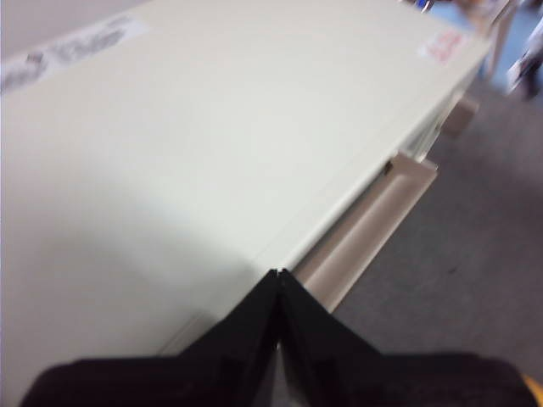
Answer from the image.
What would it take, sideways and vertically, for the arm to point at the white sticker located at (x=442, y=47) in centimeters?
Getting the TCP in line with the white sticker located at (x=442, y=47) takes 11.5cm right and 7.9cm up.
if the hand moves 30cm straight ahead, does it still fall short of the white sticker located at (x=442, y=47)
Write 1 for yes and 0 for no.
0
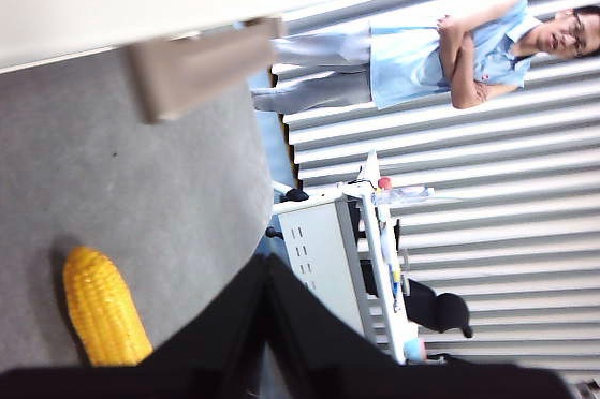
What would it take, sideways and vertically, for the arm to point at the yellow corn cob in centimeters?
Getting the TCP in line with the yellow corn cob takes 11.5cm left and 14.2cm down.
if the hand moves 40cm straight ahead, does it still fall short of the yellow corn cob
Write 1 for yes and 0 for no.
0
